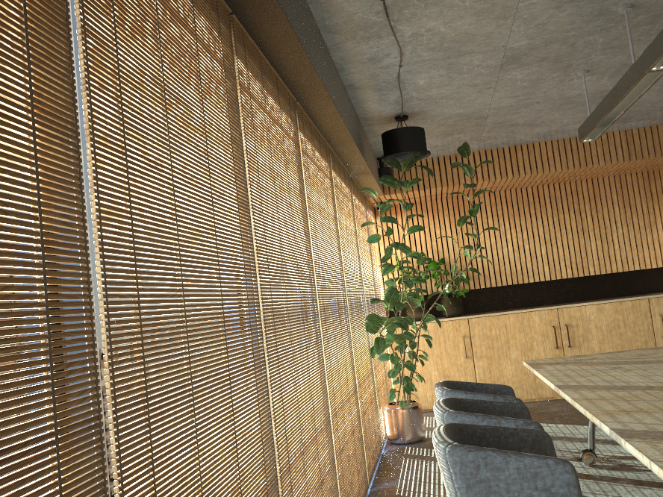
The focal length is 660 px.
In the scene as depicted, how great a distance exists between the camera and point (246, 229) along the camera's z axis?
2959mm

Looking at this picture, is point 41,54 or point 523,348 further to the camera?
point 523,348

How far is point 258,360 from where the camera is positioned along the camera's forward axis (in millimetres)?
2997

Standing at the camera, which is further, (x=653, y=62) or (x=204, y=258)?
(x=653, y=62)

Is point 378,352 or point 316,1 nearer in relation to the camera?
point 316,1

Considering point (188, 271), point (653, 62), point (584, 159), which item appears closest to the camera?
point (188, 271)

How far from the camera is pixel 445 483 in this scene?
3.19 m

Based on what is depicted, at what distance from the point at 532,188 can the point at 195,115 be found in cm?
827

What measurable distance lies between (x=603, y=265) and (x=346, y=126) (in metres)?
5.92

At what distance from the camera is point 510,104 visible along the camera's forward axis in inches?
270

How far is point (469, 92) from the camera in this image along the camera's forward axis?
20.5 feet

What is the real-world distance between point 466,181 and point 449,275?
5.56 feet

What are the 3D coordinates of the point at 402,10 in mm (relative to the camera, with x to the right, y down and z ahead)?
(467, -1561, 4307)

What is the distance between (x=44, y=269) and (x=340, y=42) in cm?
373

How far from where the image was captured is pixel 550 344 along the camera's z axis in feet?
30.0

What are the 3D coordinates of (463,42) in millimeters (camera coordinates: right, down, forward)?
(1001, -1562, 4990)

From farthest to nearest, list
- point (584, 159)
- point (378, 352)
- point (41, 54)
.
point (584, 159) → point (378, 352) → point (41, 54)

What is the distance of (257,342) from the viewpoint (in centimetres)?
291

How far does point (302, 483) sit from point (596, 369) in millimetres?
2691

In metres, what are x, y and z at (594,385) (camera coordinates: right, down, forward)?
(1.70, 0.88, 4.24)

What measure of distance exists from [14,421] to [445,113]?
20.2 ft

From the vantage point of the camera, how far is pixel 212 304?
2.39 meters

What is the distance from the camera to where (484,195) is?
10.0 m
